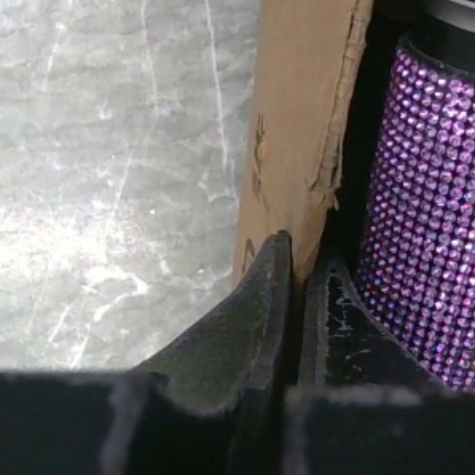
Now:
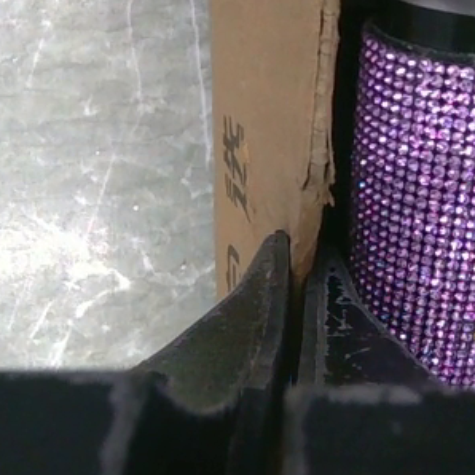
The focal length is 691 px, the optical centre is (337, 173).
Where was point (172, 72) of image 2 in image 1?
[188, 74]
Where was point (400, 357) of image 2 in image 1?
on the gripper
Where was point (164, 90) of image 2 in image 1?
[180, 92]
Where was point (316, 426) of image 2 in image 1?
on the gripper
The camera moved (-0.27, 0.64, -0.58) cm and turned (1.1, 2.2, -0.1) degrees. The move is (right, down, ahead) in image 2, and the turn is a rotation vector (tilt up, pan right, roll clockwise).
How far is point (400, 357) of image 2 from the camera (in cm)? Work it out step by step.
Same point in image 1: it moves with the camera, so can't triangulate
Estimated depth: about 8.4 cm
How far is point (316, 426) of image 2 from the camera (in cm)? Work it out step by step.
Same point in image 1: it moves with the camera, so can't triangulate
Estimated depth: about 3.3 cm
